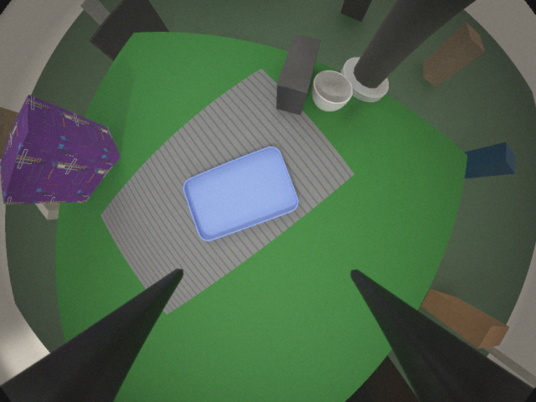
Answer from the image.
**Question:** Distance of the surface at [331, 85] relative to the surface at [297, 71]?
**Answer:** 0.089m

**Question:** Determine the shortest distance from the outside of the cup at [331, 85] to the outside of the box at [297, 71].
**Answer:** 0.005m

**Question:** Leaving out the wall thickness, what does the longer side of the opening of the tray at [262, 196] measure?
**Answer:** 0.157m

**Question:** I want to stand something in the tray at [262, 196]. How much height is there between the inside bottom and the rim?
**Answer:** 0.010m

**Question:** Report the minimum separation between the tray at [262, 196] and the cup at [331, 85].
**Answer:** 0.094m

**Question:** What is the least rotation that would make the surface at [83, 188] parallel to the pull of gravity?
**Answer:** 0°

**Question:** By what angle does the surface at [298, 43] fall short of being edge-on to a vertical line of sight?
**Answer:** 90°

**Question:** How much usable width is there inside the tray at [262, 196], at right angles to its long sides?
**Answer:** 0.098m

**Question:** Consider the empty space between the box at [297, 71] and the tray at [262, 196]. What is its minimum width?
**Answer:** 0.066m

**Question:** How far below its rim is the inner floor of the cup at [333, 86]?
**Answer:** 0.043m

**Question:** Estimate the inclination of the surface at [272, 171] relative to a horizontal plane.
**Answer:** 0°

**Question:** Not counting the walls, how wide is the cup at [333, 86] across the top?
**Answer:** 0.055m

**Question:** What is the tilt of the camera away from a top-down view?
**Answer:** 2°

